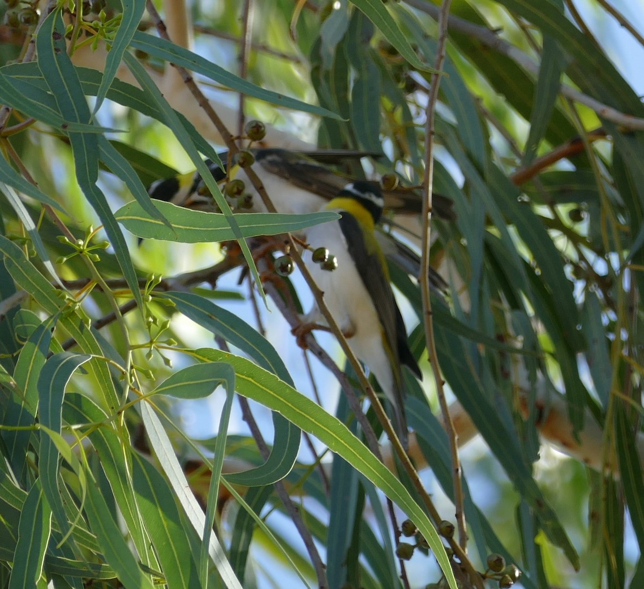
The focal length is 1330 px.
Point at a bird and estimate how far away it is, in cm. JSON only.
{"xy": [294, 183], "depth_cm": 58.5}
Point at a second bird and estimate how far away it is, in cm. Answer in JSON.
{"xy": [363, 291], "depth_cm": 54.8}
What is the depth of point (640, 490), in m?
0.426
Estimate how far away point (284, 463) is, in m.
0.317
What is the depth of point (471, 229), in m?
0.434
